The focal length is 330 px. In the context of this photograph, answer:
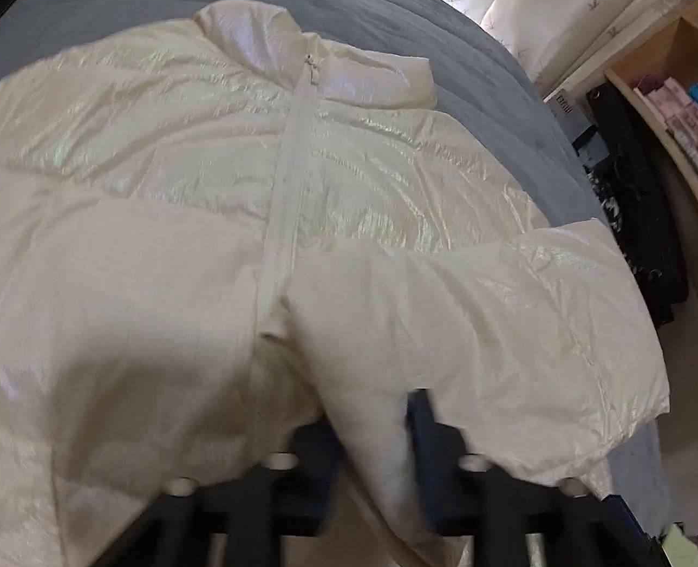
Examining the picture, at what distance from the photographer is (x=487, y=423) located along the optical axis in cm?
13.6

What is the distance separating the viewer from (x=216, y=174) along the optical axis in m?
0.166

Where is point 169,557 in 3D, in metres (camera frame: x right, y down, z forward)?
(-0.038, 0.053, 0.042)

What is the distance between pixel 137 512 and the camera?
0.082 m

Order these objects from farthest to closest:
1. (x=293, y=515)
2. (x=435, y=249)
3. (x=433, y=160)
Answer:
1. (x=433, y=160)
2. (x=435, y=249)
3. (x=293, y=515)

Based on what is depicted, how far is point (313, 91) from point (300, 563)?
29.5 centimetres

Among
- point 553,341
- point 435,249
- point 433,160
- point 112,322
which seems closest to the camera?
point 112,322

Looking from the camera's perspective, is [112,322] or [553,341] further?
[553,341]

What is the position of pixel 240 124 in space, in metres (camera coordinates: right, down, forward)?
(-0.070, -0.102, 0.188)

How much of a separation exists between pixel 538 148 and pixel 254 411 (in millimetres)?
584

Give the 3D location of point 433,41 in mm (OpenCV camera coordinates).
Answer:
(143, -452, 484)

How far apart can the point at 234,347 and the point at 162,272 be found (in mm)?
47

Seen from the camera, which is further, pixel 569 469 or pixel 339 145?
pixel 339 145

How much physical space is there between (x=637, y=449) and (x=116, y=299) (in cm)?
53.0

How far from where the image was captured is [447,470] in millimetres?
73

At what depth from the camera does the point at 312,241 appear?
0.174 m

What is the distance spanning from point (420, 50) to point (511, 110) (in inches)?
7.78

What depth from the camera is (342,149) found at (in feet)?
0.710

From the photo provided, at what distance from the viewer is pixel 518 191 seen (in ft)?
1.010

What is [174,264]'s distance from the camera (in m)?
0.135

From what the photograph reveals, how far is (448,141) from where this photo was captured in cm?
27.5
